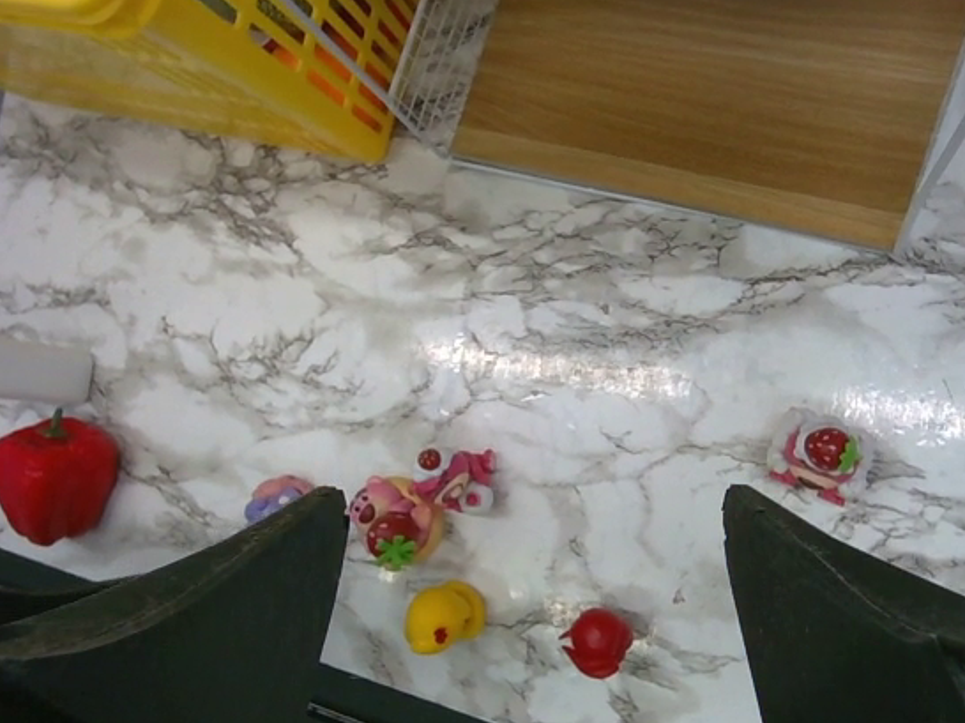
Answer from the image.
Operator: The small yellow toy at (446, 612) sideways from the fingers: how far?
Robot: 0.060 m to the left
Operator: The small red round toy at (600, 635) sideways from the fingers: how far?
Robot: 0.029 m to the right
Operator: How far forward is the small red round toy at (600, 635), measured from the fingertips along where the gripper points?
Robot: 0.069 m
Operator: In the approach direction, what's the distance between the fingertips and the small yellow toy at (446, 612)?
Robot: 0.091 m
